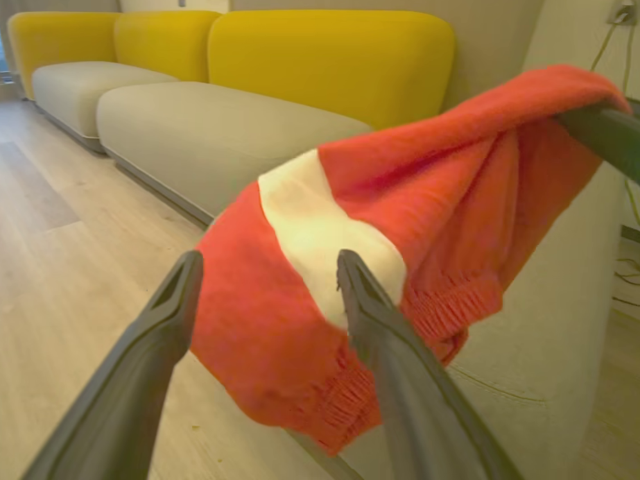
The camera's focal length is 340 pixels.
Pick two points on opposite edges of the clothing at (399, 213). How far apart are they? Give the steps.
Actual size ≈ 10.3 cm
Edges: (337, 141), (488, 316)
Apparent size = √((488 − 337)² + (316 − 141)²) = 231 px
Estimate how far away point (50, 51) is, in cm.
234.7
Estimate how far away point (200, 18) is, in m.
1.80
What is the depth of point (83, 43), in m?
2.43
